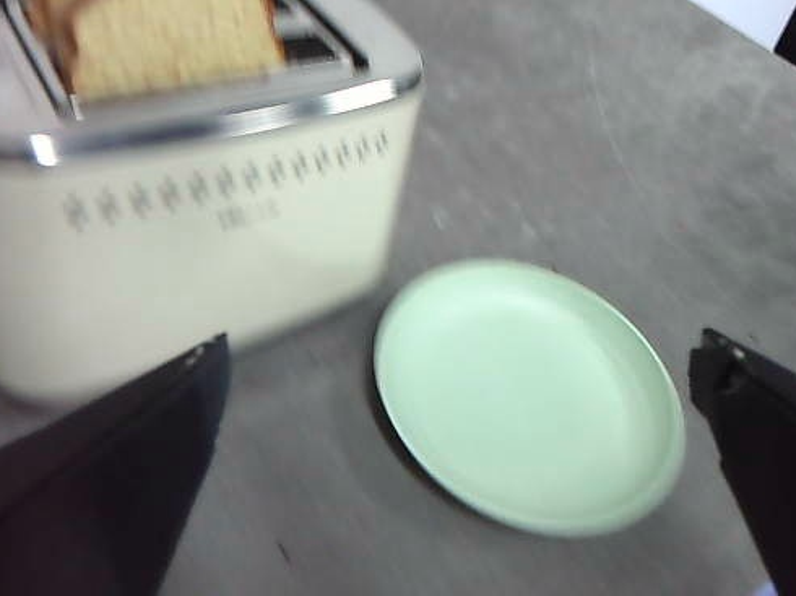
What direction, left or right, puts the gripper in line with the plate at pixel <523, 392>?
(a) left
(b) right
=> (b)
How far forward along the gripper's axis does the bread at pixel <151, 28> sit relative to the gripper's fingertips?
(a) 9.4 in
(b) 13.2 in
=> (a)
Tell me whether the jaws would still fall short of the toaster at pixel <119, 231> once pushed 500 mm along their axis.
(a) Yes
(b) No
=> (b)
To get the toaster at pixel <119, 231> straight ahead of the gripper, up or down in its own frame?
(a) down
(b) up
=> (a)
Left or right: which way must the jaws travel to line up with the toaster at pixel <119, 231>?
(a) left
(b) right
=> (a)
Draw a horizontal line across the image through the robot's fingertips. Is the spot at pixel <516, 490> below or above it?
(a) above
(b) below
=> (b)
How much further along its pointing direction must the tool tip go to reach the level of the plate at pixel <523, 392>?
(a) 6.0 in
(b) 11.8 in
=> (b)
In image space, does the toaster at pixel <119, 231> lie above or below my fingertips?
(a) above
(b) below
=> (a)
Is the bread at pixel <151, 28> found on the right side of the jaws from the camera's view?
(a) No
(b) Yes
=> (a)
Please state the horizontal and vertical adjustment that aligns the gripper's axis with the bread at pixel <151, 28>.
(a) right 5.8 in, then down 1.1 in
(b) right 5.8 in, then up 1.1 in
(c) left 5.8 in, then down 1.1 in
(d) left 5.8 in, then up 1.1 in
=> (d)
